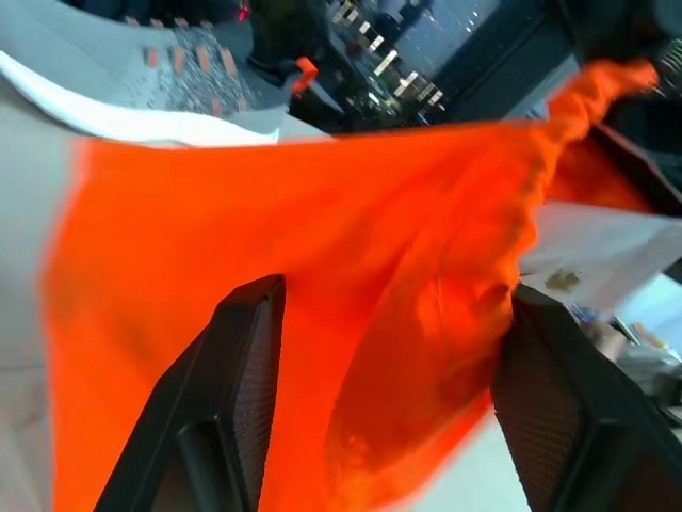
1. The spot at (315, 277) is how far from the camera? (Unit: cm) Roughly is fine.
10
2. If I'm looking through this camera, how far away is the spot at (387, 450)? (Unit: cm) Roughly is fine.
9
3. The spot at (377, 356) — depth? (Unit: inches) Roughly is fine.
3
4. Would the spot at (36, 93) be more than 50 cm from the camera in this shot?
No.
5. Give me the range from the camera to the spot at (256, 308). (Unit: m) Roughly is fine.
0.08
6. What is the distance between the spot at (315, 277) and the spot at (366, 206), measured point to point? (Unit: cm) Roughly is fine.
2
